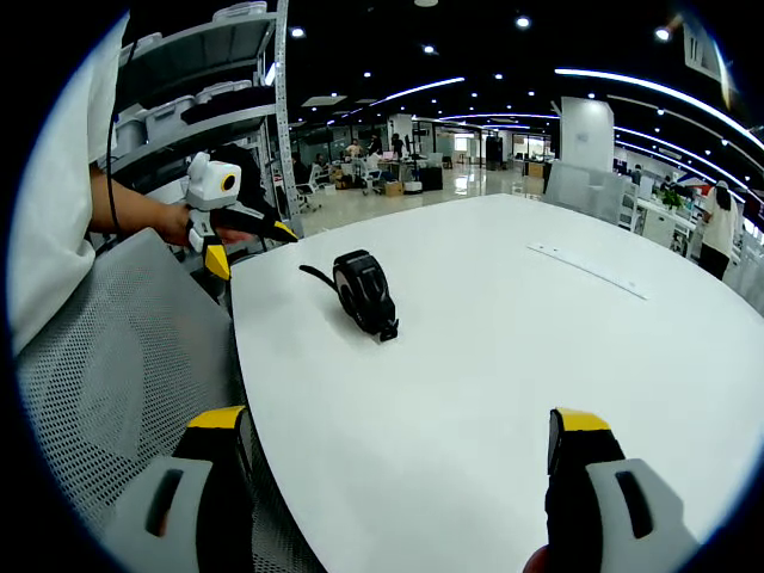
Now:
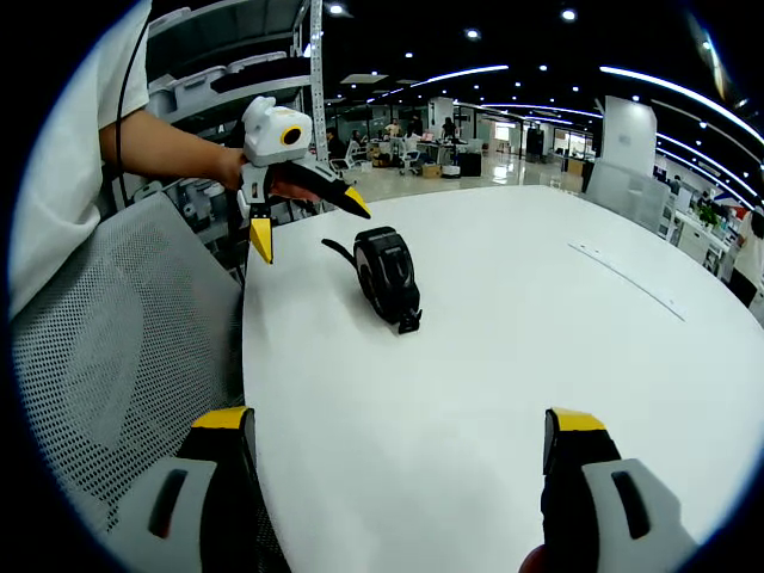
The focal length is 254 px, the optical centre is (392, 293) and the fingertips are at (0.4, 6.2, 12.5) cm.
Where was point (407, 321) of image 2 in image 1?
[387, 330]
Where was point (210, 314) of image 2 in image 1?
[206, 342]
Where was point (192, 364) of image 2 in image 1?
[198, 388]
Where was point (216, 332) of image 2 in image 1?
[214, 359]
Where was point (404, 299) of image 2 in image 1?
[381, 311]
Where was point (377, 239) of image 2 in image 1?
[354, 261]
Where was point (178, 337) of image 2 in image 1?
[178, 364]
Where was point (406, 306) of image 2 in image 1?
[384, 317]
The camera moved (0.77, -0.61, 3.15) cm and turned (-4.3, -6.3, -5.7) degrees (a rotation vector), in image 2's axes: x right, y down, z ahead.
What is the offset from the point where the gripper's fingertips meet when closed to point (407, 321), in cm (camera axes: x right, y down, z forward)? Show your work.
Same point in image 1: (387, 330)
Lens distortion: small
Corrected for the turn = (387, 330) rotated by (4.3, 6.3, 5.7) degrees = (412, 312)
Disparity in y = 312 − 321 = -9 px, too small to triangulate
Depth by eye ≈ 24.9 cm
Right of the camera = (x − centre x) × depth ÷ focal length = (407 − 392) × 24.9 ÷ 254 = 1.5 cm
Down from the camera = (y − centre y) × depth ÷ focal length = (321 − 293) × 24.9 ÷ 254 = 2.7 cm
Offset = (right, down, depth) − fingertips = (1.5, 2.7, 24.9) − (0.4, 6.2, 12.5) = (1.1, -3.5, 12.4) cm
Between the fingers? no
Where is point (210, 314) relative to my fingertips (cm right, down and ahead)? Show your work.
Same point in image 1: (206, 342)
Lens distortion: too large to triangulate
Depth by eye ≈ 24.3 cm
Right of the camera ≈ -21.4 cm
Down from the camera ≈ 2.4 cm
Offset = (right, down, depth) − fingertips = (-21.4, 2.4, 24.3) − (0.4, 6.2, 12.5) = (-21.8, -3.8, 11.8) cm
Between the fingers? no
